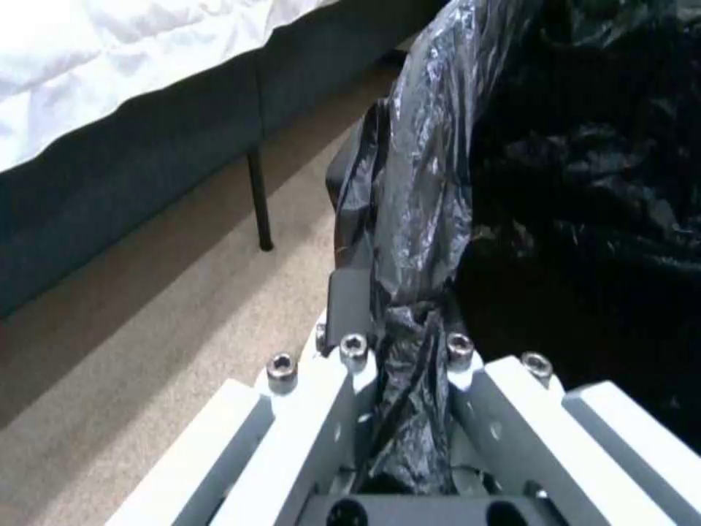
**Question:** nearer the camera? the spot at (236, 112) or the spot at (398, 253)
**Answer:** The spot at (398, 253).

**Question:** Say the depth of the spot at (181, 161). Give it in cm.
**Answer:** 48.7cm.

**Question:** Compute the norm of the vector from the spot at (409, 379) to the spot at (398, 253). Give it in cm.
**Answer:** 2.9cm.

**Question:** Can you tell how far the spot at (258, 199) is from the camera (cm)?
**Answer:** 68.8cm.

**Question:** From the camera, how far is the spot at (182, 95) (cm)?
**Answer:** 45.5cm.

**Question:** Need depth of the spot at (409, 379) from the camera. Give it in cm.
**Answer:** 9.6cm.

